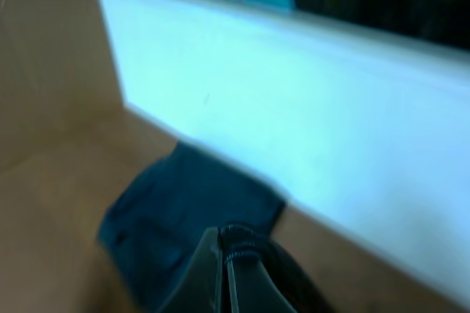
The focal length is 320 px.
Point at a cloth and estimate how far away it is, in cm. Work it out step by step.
Position in the image: (189, 194)
Opposite edges: (114, 262), (244, 175)
Apparent size = sqrt((244 - 114)^2 + (262 - 175)^2) = 156 px
Physical size: about 30.0 cm
Depth = focal length * physical size / apparent size = 320 * 30.0 / 156 = 61.5 cm
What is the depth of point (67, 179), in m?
0.767
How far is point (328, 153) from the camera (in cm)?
55.7
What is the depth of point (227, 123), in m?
0.699
